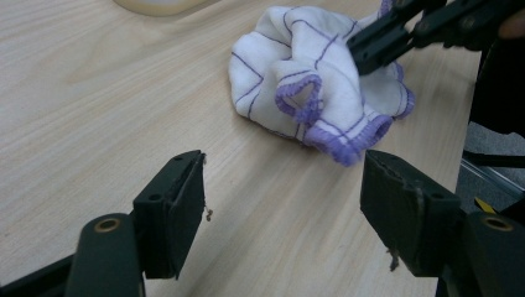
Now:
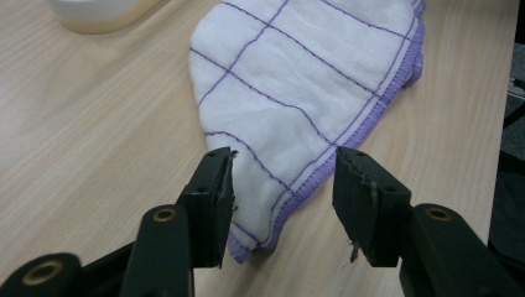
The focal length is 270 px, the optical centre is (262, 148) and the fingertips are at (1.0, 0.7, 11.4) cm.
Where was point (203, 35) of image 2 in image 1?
[246, 45]
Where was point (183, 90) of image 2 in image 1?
[220, 81]
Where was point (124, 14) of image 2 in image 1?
[173, 4]
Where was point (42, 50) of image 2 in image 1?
[91, 15]
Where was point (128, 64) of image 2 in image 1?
[171, 48]
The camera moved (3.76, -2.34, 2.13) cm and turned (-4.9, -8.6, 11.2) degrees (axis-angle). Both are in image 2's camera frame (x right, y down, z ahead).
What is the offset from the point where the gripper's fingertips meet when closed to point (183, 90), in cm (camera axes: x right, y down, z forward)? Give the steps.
Match in image 1: (220, 81)
Lens distortion: small
With the camera's turn undone = (220, 81) rotated by (4.9, 8.6, -11.2) degrees = (246, 63)
Parallax in x = 246 - 183 = 63 px
Pixels from centre = 246 - 262 = -16 px
Depth = (focal length * move right - pixels from centre * move ahead) / parallax = (270 * 3.76 - (-16) * 2.13) / 63 = (1015.2 - (-34.08)) / 63 = 1049.28 / 63 = 16.7 cm
Right of the camera = (x - centre x) * depth / focal length = (183 - 262) * 16.7 / 270 = -4.9 cm
Down from the camera = (y - centre y) * depth / focal length = (90 - 148) * 16.7 / 270 = -3.6 cm
From the fingertips = (right, down, depth) - fingertips = (-4.9, -3.6, 16.7) - (1.0, 0.7, 11.4) = (-5.9, -4.3, 5.3) cm
Between the fingers? no
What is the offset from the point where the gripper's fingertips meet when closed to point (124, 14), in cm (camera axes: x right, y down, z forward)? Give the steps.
Match in image 1: (173, 4)
Lens distortion: small
With the camera's turn undone = (173, 4) rotated by (4.9, 8.6, -11.2) degrees = (185, -3)
Parallax in x = 185 - 124 = 61 px
Pixels from centre = 185 - 262 = -77 px
Depth = (focal length * move right - pixels from centre * move ahead) / parallax = (270 * 3.76 - (-77) * 2.13) / 61 = (1015.2 - (-164.01)) / 61 = 1179.21 / 61 = 19.3 cm
Right of the camera ~ -10.0 cm
Down from the camera ~ -9.7 cm
From the fingertips = (right, down, depth) - fingertips = (-10.0, -9.7, 19.3) - (1.0, 0.7, 11.4) = (-11.0, -10.4, 7.9) cm
Between the fingers? no
